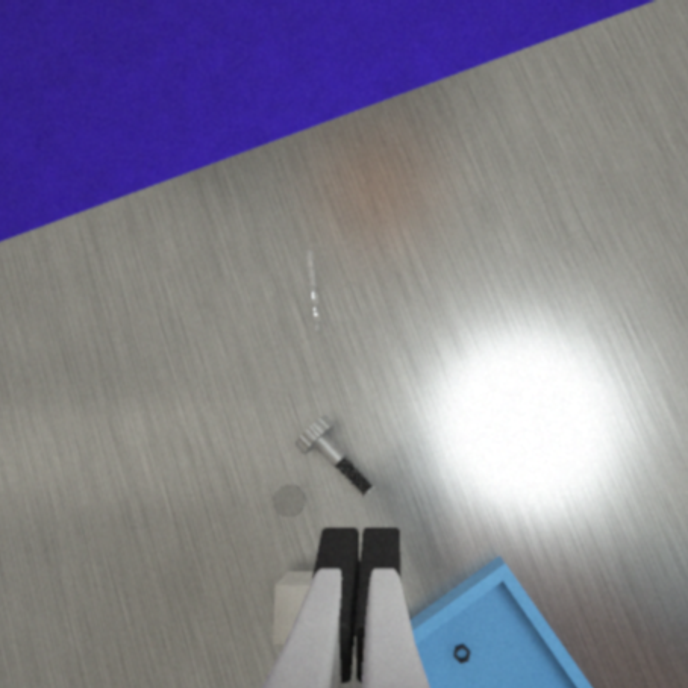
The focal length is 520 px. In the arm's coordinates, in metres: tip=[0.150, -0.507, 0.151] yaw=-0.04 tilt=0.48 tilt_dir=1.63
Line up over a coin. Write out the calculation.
Coin: at (288, 500)
Spot straight below the gripper: (398, 477)
Error right in the picture ~ -0.075 m
Error up in the picture ~ -0.016 m
Picture right, in the arm's axes = (cos(yaw), sin(yaw)) = (cos(-0.04), sin(-0.04)) = (0.999, -0.040)
Picture up, in the arm's axes = (-sin(yaw), cos(yaw)) = (0.040, 0.999)
Move = error right * picture right + error up * picture up = -0.075 * (0.999, -0.040) + (-0.016) * (0.040, 0.999) = (-0.076, -0.013) m
New position = tip + move = (0.150, -0.507) + (-0.076, -0.013) = (0.074, -0.520) m
Distance to move = sqrt((-0.076)**2 + (-0.013)**2) = 0.077 m
Lined up already (within 0.02 m)? 0.077 >= 0.02, so no
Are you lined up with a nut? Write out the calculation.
Nut: at (461, 647)
Spot straight below the gripper: (398, 477)
Error right in the picture ~ 0.039 m
Error up in the picture ~ -0.107 m
Picture right, in the arm's axes = (cos(yaw), sin(yaw)) = (cos(-0.04), sin(-0.04)) = (0.999, -0.040)
Picture up, in the arm's axes = (-sin(yaw), cos(yaw)) = (0.040, 0.999)
Move = error right * picture right + error up * picture up = 0.039 * (0.999, -0.040) + (-0.107) * (0.040, 0.999) = (0.035, -0.108) m
New position = tip + move = (0.150, -0.507) + (0.035, -0.108) = (0.185, -0.615) m
Distance to move = sqrt(0.035**2 + (-0.108)**2) = 0.114 m
Lined up (within 0.02 m)? 0.114 >= 0.02, so no
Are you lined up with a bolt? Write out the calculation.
Bolt: at (332, 452)
Spot straight below the gripper: (398, 477)
Error right in the picture ~ -0.043 m
Error up in the picture ~ 0.017 m
Picture right, in the arm's axes = (cos(yaw), sin(yaw)) = (cos(-0.04), sin(-0.04)) = (0.999, -0.040)
Picture up, in the arm's axes = (-sin(yaw), cos(yaw)) = (0.040, 0.999)
Move = error right * picture right + error up * picture up = -0.043 * (0.999, -0.040) + 0.017 * (0.040, 0.999) = (-0.042, 0.019) m
New position = tip + move = (0.150, -0.507) + (-0.042, 0.019) = (0.108, -0.488) m
Distance to move = sqrt((-0.042)**2 + 0.019**2) = 0.046 m
Lined up (within 0.02 m)? 0.046 >= 0.02, so no
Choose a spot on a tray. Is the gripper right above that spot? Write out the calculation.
Tray: at (500, 659)
Spot straight below the gripper: (398, 477)
Error right in the picture ~ 0.065 m
Error up in the picture ~ -0.116 m
Picture right, in the arm's axes = (cos(yaw), sin(yaw)) = (cos(-0.04), sin(-0.04)) = (0.999, -0.040)
Picture up, in the arm's axes = (-sin(yaw), cos(yaw)) = (0.040, 0.999)
Move = error right * picture right + error up * picture up = 0.065 * (0.999, -0.040) + (-0.116) * (0.040, 0.999) = (0.060, -0.118) m
New position = tip + move = (0.150, -0.507) + (0.060, -0.118) = (0.210, -0.625) m
Distance to move = sqrt(0.060**2 + (-0.118)**2) = 0.132 m
Lined up (within 0.02 m)? 0.132 >= 0.02, so no
